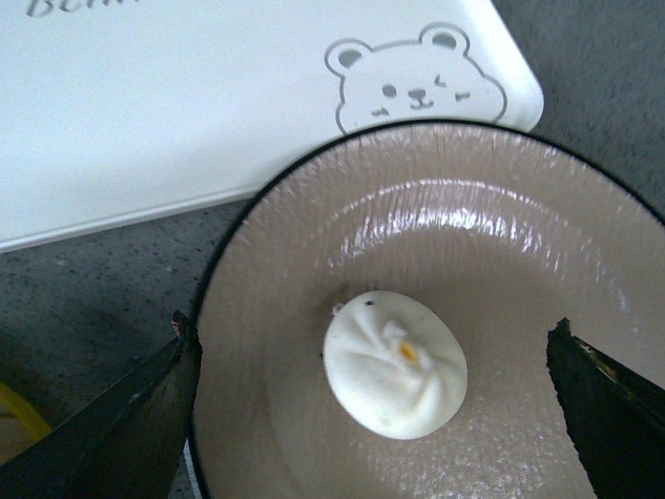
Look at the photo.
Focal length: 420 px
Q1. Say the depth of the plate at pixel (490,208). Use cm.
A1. Maybe 19.6 cm.

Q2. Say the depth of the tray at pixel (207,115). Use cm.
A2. Maybe 25.4 cm.

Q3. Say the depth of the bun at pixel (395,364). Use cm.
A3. Maybe 15.5 cm.

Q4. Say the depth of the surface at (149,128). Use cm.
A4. Maybe 24.7 cm.

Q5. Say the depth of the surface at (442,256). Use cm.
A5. Maybe 19.5 cm.

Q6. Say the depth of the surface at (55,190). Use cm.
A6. Maybe 22.5 cm.

